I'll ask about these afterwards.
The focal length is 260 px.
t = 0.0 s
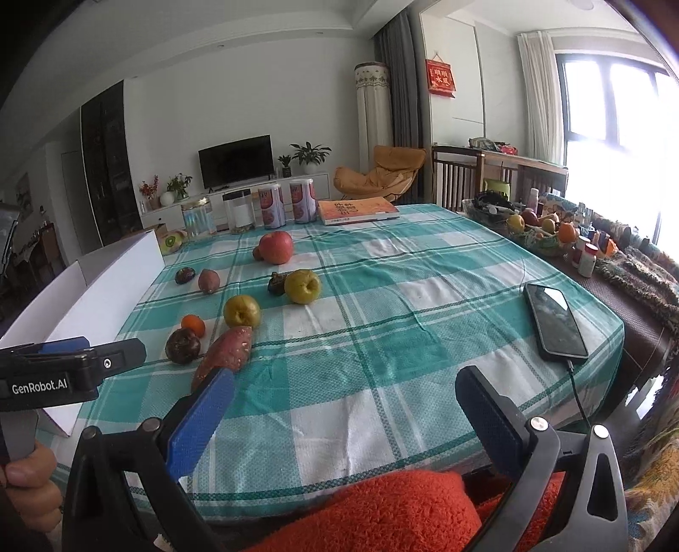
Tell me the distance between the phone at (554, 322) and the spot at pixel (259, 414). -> 14.5in
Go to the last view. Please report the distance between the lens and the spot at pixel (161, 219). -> 97.3in
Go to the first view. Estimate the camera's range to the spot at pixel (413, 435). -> 7.4in
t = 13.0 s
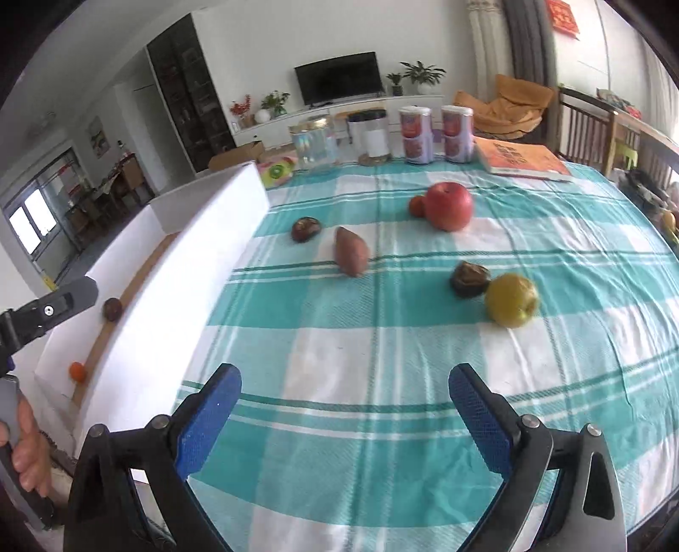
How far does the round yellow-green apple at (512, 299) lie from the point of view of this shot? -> 7.5in
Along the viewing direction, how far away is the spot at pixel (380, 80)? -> 78.9in
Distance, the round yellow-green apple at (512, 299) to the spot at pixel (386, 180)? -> 12.9in
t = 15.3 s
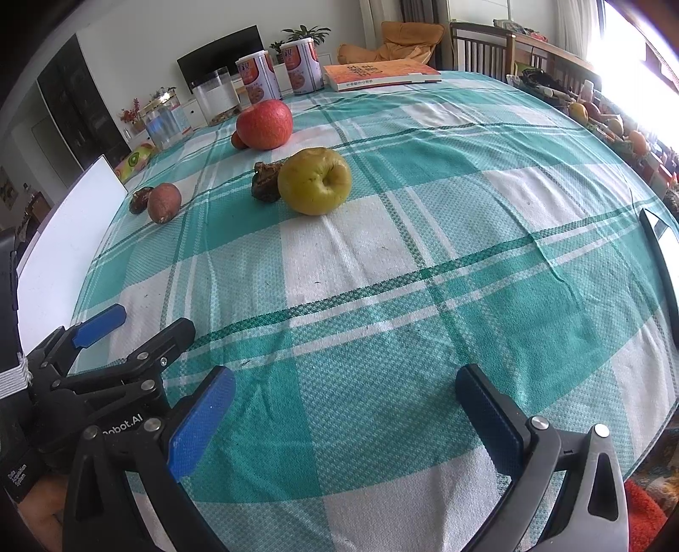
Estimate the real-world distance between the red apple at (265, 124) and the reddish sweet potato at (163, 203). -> 5.3in
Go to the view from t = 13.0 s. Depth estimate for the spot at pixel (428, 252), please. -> 11.3in
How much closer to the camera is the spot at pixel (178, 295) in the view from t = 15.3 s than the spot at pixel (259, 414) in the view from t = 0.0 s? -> 1.9in
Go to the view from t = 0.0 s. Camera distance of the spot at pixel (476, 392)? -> 3.5in
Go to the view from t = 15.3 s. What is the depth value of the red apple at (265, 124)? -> 9.0in
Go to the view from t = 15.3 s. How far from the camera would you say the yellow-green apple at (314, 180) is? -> 6.0in
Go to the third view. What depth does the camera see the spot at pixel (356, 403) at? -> 4.4in
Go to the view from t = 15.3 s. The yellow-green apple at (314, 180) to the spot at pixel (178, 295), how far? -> 5.0in
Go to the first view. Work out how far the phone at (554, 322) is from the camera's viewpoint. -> 10.4in
